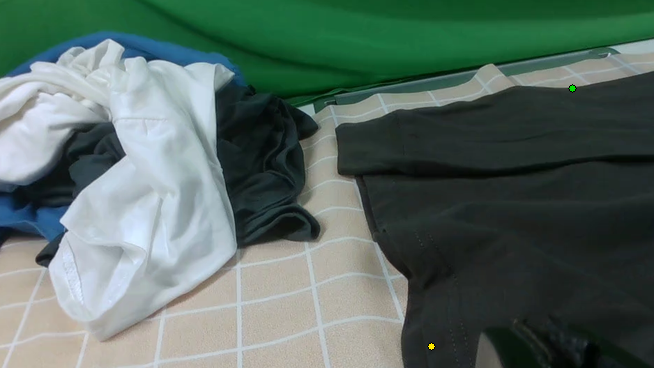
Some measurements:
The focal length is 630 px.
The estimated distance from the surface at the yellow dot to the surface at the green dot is 13.5 inches.
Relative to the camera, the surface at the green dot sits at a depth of 22.8 inches.
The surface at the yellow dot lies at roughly 12.8 inches from the camera.
